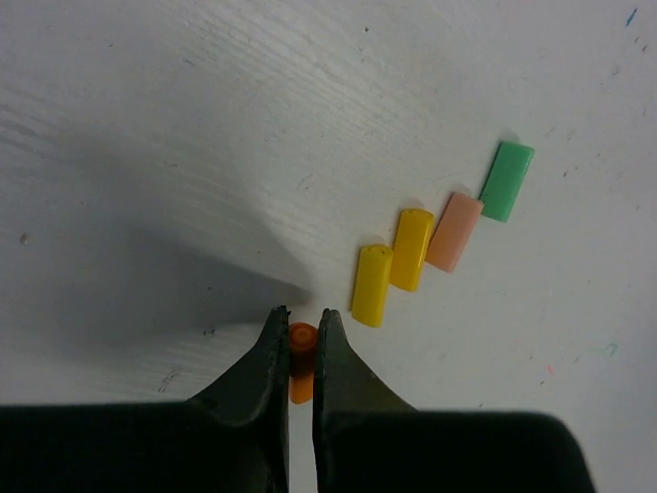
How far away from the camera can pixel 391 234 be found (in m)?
0.157

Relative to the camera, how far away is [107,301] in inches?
4.92

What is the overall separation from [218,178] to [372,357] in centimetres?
10.5

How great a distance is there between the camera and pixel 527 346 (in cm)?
23.2

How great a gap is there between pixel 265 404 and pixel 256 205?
0.235ft

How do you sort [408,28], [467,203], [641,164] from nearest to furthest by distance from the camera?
[408,28] < [467,203] < [641,164]

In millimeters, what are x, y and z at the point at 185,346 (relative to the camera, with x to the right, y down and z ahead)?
(-48, 34, 142)

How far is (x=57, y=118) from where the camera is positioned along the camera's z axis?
0.101 m

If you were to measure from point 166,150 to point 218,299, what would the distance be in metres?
0.051

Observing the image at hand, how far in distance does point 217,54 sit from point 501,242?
0.140m

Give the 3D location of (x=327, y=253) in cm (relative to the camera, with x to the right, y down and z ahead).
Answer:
(0.0, 0.2, 14.9)

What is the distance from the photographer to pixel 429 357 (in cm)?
19.9

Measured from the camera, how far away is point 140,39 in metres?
0.101

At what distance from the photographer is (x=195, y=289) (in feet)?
0.443

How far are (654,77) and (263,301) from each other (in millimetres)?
194

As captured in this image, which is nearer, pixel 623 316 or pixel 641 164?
pixel 641 164

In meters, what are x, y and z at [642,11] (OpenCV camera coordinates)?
(0.124, -0.093, 0.160)

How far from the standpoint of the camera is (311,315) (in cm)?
15.9

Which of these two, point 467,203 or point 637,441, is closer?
point 467,203

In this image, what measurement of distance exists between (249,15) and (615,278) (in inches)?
9.64

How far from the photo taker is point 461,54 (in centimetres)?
13.7

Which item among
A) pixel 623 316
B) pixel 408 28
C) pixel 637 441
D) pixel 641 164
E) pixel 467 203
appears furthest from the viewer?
pixel 637 441

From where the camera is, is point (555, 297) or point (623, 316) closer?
point (555, 297)
